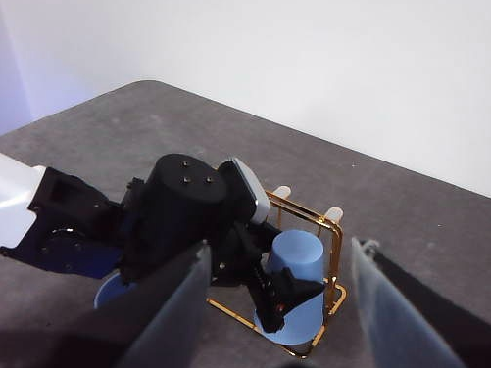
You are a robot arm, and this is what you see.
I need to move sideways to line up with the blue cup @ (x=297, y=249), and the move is 0.7cm to the right.
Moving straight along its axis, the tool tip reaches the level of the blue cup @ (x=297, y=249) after 21.7cm.
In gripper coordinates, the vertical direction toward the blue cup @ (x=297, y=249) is down.
